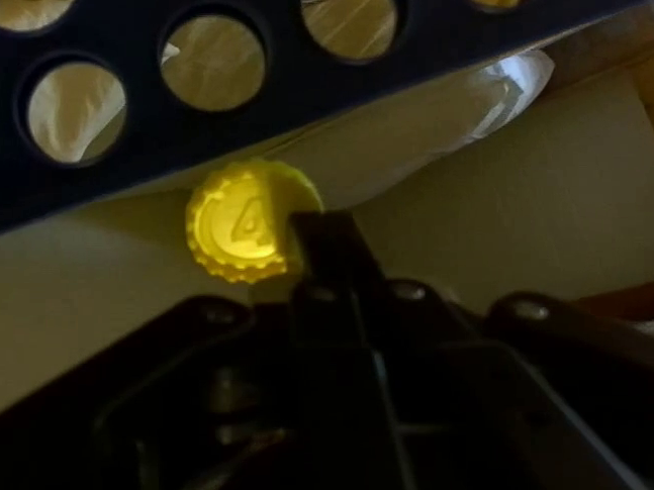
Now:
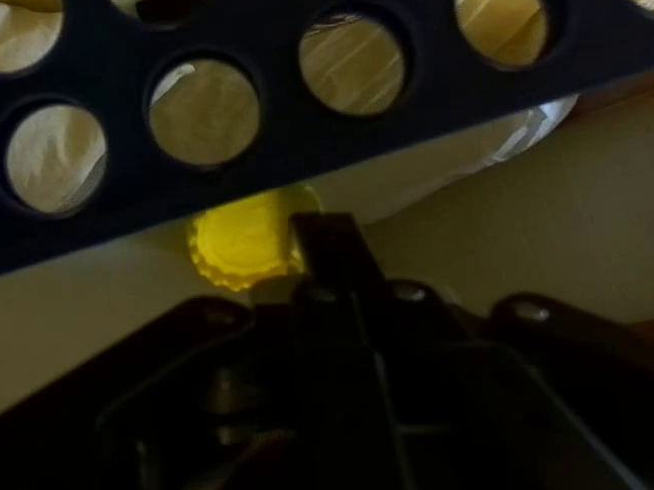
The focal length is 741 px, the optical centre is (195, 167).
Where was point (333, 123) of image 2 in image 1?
[334, 69]
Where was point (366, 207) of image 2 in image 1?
[355, 187]
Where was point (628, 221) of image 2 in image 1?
[605, 193]
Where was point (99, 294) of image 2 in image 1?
[89, 288]
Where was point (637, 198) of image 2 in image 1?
[613, 170]
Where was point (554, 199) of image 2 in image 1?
[532, 175]
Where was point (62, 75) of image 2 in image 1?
[78, 34]
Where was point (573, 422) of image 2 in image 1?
on the gripper
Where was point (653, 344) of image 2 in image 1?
on the gripper
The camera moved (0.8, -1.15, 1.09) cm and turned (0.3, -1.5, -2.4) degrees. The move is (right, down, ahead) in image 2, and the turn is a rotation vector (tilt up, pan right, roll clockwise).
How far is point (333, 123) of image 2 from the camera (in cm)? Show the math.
Same point in image 1: (334, 69)
Lens distortion: small
With the camera's turn undone = (334, 69) rotated by (-0.3, 1.5, 2.4) degrees = (358, 79)
Shift in y = 79 − 123 = -44 px
Pixels from centre = 79 − 167 = -88 px
Depth = (focal length × move down − pixels from centre × move ahead) ÷ shift = (741 × (-1.15) − (-88) × 1.09) ÷ (-44) = (-852.15 − (-95.92)) ÷ (-44) = -756.23 ÷ (-44) = 17.2 cm
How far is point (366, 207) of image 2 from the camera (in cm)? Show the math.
Same point in image 1: (355, 187)
Lens distortion: small
With the camera's turn undone = (355, 187) rotated by (-0.3, 1.5, 2.4) degrees = (374, 198)
Shift in y = 198 − 207 = -9 px, too small to triangulate
Depth ≈ 152.4 cm
